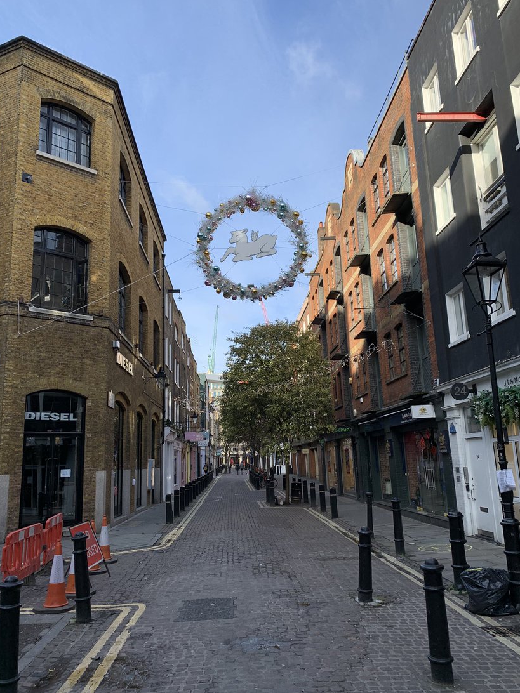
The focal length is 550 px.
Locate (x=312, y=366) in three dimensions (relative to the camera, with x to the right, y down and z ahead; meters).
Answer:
(2.29, 0.88, 24.16)

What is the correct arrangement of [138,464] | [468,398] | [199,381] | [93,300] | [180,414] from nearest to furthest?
[468,398] < [93,300] < [138,464] < [180,414] < [199,381]

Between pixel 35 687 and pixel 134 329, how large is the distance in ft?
53.4

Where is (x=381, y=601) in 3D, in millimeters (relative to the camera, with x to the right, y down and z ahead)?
(1601, 3374, 7283)

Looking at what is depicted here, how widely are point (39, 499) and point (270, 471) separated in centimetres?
1886

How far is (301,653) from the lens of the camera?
542 centimetres

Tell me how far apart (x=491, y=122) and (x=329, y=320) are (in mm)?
19479

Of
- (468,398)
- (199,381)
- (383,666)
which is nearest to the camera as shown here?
(383,666)

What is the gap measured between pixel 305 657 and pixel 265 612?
1.64 metres

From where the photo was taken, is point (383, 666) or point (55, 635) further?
point (55, 635)

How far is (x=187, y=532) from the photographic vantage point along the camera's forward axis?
15087 millimetres

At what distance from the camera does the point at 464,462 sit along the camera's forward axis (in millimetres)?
13348

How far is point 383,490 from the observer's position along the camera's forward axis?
70.7 ft

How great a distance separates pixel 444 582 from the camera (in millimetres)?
8169

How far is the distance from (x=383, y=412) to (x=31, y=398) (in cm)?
1223

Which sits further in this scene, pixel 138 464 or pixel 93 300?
pixel 138 464

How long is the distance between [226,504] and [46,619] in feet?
59.4

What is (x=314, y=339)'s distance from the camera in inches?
1006

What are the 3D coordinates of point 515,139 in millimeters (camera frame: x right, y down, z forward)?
(4979, -4032, 10635)

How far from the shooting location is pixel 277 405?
74.8 feet

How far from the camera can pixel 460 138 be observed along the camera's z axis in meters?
13.0

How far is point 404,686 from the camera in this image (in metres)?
4.62
